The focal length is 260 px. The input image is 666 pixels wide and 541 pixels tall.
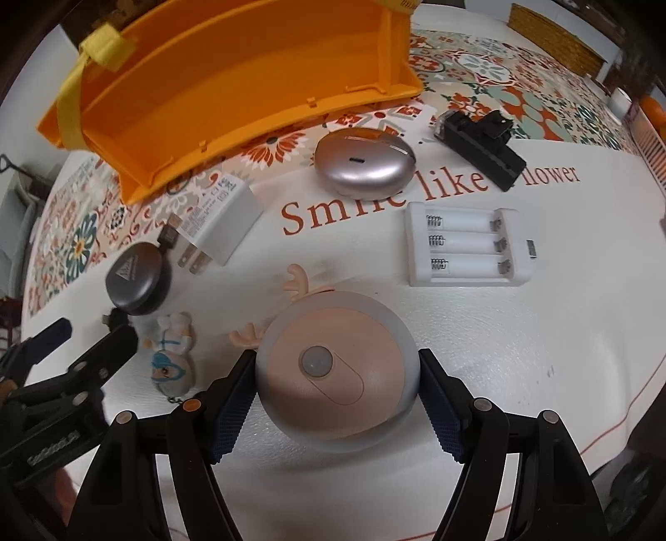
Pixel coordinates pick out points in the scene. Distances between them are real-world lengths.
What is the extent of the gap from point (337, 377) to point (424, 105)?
0.740 ft

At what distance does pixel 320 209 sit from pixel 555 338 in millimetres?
177

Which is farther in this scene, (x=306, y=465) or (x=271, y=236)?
(x=271, y=236)

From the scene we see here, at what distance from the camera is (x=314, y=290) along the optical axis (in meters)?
0.142

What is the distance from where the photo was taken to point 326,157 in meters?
0.138

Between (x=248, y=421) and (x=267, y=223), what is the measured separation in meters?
0.124

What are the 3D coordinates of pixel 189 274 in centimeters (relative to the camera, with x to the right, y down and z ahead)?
(-10.3, -0.9, 15.8)

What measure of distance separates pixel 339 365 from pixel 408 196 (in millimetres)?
116

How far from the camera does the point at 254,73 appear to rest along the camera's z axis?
0.126m

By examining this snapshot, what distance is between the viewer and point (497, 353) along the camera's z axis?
0.124m

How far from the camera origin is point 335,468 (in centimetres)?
11.8

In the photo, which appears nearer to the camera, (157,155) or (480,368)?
(480,368)

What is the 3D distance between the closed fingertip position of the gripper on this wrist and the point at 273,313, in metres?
0.046

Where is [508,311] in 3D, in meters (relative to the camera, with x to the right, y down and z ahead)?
(0.102, 0.015, 0.129)

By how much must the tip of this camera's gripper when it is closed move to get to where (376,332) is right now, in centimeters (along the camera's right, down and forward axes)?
(1.4, -1.9, -3.3)

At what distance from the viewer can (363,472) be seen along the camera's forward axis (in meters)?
0.115

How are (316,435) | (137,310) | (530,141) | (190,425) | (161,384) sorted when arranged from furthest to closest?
1. (530,141)
2. (137,310)
3. (161,384)
4. (316,435)
5. (190,425)

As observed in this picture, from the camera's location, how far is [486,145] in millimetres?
134

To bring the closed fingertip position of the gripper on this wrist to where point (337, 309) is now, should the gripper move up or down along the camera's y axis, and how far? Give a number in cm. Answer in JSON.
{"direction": "up", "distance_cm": 2.7}

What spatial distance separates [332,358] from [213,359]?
9.1 cm

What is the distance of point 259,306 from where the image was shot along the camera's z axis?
5.74 inches

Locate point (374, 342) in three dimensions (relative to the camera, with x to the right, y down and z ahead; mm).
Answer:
(14, 21, 95)

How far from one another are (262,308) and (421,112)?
0.661 ft

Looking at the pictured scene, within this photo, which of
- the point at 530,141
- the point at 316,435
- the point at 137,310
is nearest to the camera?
the point at 316,435

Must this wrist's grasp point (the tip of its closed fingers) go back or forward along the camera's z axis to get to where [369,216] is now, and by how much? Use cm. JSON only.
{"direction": "forward", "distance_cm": 2.4}

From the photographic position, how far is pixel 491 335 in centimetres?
12.7

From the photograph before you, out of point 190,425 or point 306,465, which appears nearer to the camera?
point 190,425
